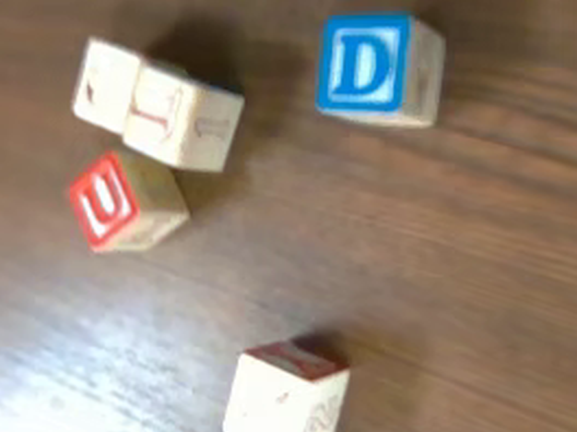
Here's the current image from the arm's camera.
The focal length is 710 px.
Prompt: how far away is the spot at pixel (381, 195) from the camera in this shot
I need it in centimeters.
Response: 25.2

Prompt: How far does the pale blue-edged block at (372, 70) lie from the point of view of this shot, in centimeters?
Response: 22.1

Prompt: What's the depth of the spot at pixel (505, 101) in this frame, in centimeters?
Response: 23.0

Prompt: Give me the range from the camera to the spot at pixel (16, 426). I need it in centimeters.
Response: 35.3

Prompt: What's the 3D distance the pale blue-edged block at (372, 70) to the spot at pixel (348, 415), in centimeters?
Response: 12.4

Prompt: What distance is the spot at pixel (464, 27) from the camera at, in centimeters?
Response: 23.8

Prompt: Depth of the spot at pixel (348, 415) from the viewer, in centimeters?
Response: 25.7

